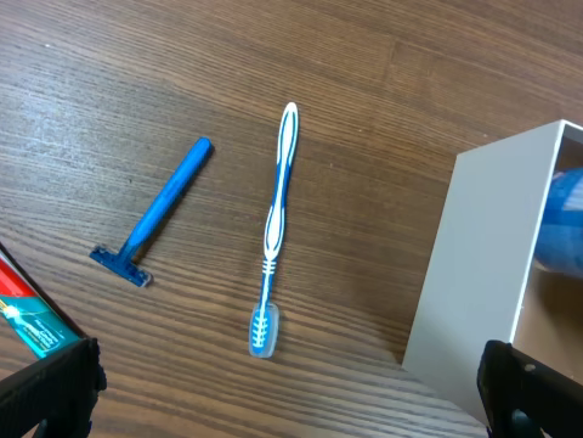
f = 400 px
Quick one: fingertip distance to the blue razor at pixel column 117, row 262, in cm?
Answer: 20
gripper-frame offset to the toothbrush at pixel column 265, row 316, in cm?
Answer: left by 2 / down by 11 / forward by 15
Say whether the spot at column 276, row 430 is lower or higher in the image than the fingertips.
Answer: lower
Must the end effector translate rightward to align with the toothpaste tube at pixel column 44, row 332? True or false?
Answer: false
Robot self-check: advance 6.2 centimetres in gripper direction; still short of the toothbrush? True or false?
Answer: true
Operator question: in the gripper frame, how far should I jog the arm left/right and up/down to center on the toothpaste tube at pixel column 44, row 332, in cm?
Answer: left by 16 / down by 10
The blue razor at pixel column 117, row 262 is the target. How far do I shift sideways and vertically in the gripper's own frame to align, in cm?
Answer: left by 12 / down by 7
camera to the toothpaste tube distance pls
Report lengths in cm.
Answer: 25
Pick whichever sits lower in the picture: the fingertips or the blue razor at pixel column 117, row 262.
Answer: the fingertips
